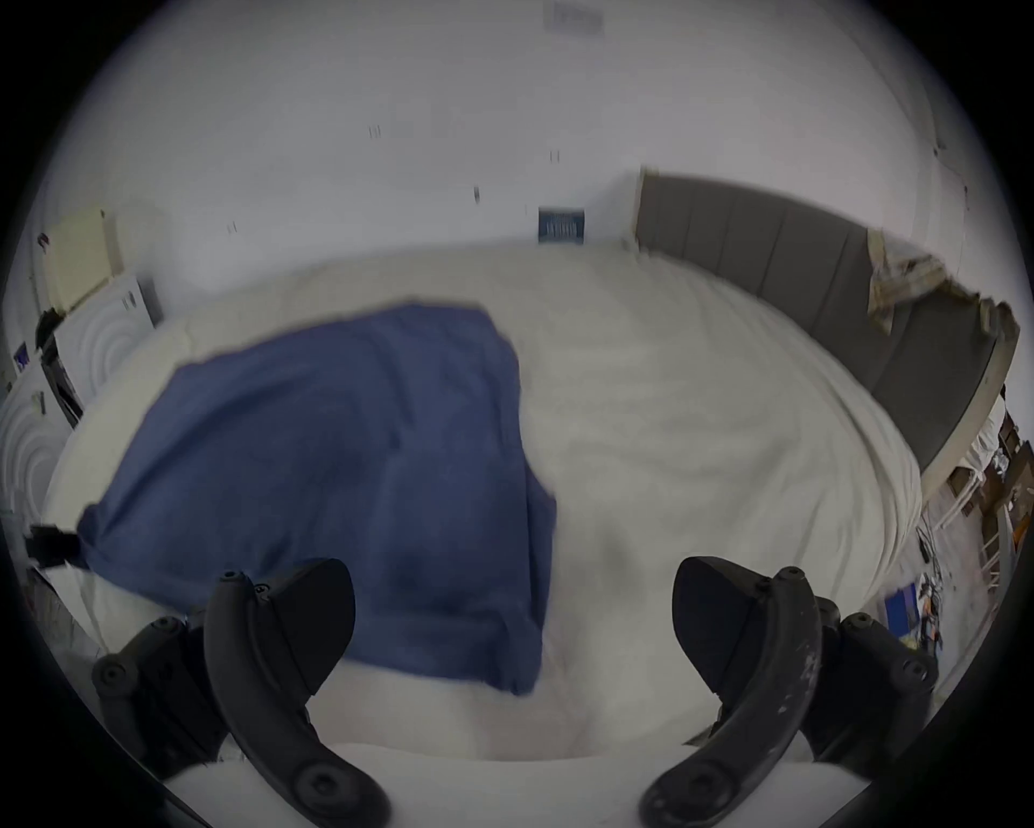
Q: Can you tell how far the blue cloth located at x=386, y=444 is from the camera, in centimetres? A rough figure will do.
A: Approx. 26 centimeters
